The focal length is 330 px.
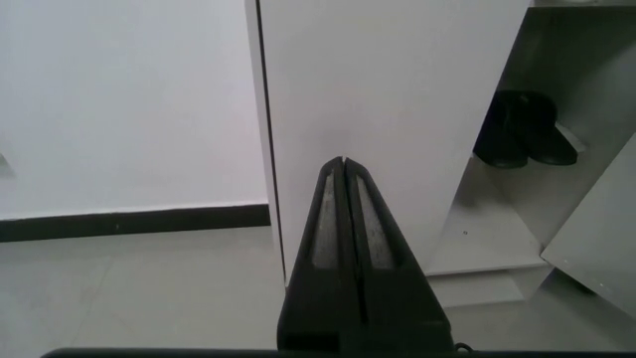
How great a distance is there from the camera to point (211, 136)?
0.689 metres

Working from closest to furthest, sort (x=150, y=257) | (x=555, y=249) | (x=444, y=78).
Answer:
(x=444, y=78), (x=555, y=249), (x=150, y=257)

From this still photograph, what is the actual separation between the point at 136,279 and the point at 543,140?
858 millimetres

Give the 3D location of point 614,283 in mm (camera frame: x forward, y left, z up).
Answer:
(525, -487, -162)

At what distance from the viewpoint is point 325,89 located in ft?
1.078

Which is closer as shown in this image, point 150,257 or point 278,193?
point 278,193

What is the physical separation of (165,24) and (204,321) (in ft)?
1.883

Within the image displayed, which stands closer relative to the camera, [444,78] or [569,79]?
[444,78]

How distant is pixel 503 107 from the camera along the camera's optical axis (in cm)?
54.9

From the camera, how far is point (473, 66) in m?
0.332

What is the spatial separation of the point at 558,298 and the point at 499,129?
47.2cm

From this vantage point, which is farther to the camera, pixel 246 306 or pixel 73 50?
pixel 246 306

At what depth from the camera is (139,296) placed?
2.356 ft

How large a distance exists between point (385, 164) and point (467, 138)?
0.342ft

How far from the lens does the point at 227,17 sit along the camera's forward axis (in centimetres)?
54.3

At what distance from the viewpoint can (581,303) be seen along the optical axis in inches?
28.38

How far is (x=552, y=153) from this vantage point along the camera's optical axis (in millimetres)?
481

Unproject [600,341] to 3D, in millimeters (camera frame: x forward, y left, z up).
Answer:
(665, -586, -324)

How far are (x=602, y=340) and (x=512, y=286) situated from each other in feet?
0.619

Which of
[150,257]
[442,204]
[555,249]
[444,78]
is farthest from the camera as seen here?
[150,257]

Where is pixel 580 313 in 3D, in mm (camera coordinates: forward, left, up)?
(705, -580, -284)

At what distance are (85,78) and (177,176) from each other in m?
0.259

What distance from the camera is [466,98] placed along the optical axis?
357 millimetres
